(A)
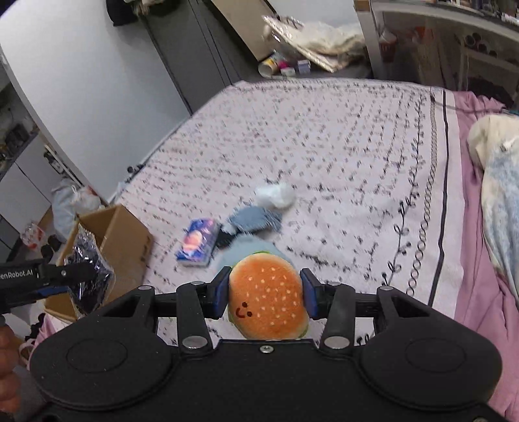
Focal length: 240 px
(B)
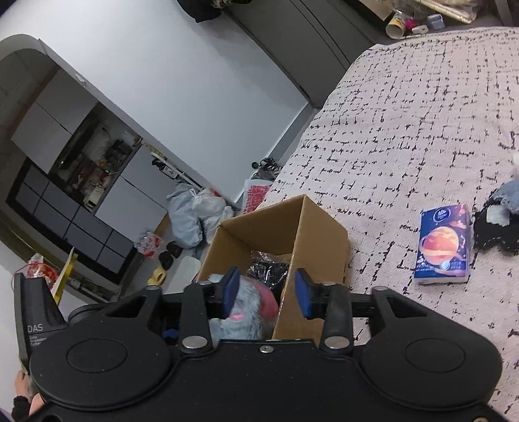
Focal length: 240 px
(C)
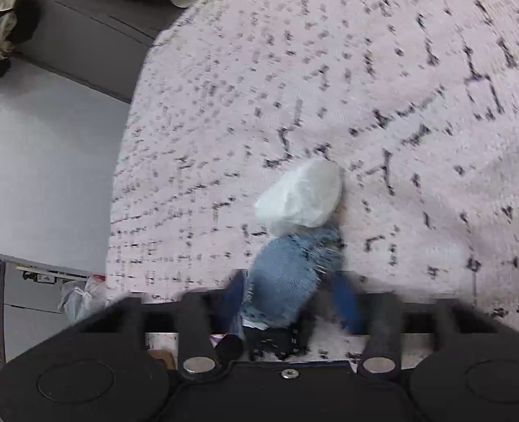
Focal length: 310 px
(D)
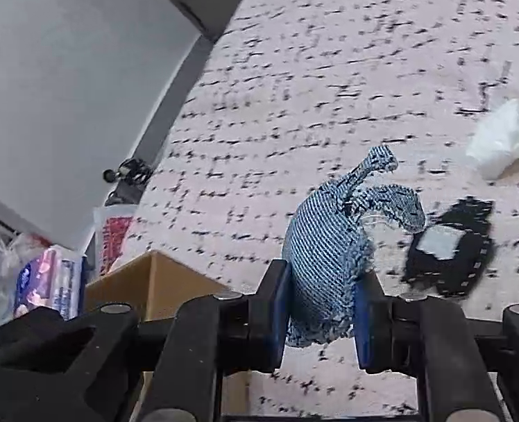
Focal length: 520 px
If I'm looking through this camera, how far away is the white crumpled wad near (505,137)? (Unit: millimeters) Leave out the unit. 290
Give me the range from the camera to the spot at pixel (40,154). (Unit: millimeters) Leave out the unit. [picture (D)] 1446
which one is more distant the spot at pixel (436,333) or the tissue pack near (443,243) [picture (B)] tissue pack near (443,243)
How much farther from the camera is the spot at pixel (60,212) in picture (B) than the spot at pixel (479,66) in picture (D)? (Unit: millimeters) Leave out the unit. 1783
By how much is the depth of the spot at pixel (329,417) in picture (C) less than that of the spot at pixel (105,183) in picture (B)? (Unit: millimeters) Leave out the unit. 2123
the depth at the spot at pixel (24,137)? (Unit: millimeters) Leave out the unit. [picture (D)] 1407
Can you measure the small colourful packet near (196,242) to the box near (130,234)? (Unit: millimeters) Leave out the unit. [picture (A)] 122
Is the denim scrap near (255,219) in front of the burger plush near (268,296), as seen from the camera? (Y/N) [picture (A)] N
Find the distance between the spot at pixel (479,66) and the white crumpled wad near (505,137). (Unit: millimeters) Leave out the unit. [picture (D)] 99
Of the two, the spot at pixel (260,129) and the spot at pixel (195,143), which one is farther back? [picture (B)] spot at pixel (260,129)
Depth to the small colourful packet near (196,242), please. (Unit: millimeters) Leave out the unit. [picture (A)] 336
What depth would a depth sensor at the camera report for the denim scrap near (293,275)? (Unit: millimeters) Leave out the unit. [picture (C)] 158
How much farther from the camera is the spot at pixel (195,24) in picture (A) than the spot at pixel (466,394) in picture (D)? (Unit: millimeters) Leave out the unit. 985
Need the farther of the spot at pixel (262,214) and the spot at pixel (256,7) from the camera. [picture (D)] spot at pixel (256,7)
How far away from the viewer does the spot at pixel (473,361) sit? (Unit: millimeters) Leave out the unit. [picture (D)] 73
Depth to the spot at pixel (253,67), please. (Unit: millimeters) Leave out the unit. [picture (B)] 1371
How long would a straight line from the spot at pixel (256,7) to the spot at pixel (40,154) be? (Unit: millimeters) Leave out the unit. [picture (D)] 1005
